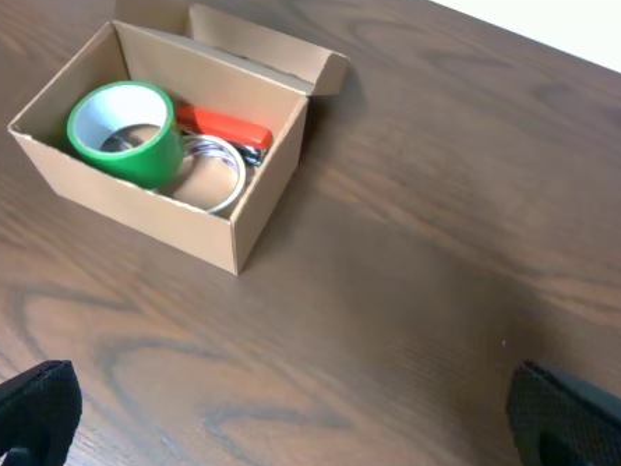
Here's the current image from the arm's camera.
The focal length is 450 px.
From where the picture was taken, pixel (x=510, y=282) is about 424 mm away.
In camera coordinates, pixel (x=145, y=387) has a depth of 347 mm.
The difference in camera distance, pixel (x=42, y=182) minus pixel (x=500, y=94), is -117 mm.
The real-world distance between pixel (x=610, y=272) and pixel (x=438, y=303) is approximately 177 mm.
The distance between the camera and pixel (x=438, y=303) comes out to 407 mm.
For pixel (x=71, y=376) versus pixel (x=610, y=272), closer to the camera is pixel (x=71, y=376).
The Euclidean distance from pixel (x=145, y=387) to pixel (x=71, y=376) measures 282 mm.
